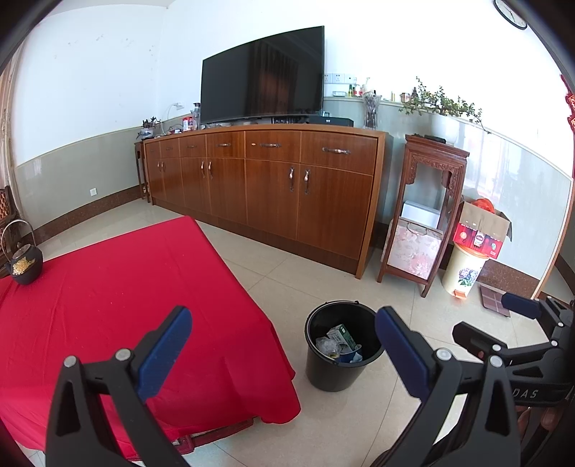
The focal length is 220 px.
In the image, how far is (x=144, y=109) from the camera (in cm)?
202.6

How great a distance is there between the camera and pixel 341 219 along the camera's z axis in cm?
107.7

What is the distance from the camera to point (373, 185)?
0.917 metres

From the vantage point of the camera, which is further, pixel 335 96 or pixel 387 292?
pixel 335 96

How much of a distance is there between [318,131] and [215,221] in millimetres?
1057

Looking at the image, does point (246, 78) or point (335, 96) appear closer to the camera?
point (335, 96)

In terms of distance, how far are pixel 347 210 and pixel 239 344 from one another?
89.4cm

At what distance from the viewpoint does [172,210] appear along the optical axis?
6.535 ft

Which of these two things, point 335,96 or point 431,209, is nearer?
point 431,209

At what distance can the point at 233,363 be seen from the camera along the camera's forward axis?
31.4cm

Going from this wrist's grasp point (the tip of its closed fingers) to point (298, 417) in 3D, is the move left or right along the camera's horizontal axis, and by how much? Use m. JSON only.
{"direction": "right", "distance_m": 0.053}

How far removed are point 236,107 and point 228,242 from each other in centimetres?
104.8

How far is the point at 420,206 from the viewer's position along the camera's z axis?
1.045 metres

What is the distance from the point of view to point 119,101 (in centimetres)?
169.1

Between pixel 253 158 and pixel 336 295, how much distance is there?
2.927 ft

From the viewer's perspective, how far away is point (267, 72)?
1186mm

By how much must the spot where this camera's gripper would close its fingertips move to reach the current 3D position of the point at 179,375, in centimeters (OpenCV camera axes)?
(-15.3, 16.3, 13.5)

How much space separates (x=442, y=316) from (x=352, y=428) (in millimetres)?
741

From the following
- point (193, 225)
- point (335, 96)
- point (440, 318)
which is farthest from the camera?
point (335, 96)

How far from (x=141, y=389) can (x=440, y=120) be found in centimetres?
121.9

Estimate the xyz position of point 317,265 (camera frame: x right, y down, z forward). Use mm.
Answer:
(209, 116, 1260)

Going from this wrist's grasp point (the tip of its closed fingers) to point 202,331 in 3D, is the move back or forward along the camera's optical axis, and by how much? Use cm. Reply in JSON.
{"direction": "forward", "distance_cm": 16.9}

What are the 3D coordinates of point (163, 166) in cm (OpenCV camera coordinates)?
(-113.0, -76.4, 179.9)

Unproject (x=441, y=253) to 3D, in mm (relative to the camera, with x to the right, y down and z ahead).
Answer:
(778, 36, 860)

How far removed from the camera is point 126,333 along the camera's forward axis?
0.895 feet

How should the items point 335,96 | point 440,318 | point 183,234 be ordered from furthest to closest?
point 335,96 → point 440,318 → point 183,234

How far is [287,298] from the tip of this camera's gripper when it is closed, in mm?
915
